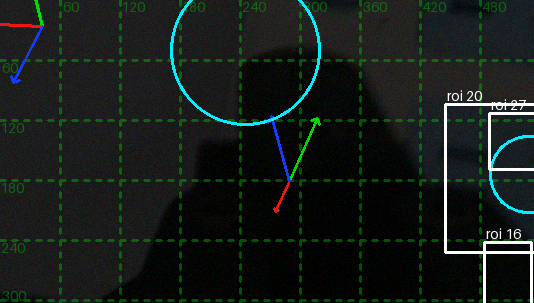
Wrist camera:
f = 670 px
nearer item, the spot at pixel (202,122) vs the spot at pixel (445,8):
the spot at pixel (445,8)
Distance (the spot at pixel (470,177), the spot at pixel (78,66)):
95 mm
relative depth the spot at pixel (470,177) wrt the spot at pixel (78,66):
-49 mm
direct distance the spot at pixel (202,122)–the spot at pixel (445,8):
58 mm
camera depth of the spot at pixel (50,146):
151 mm
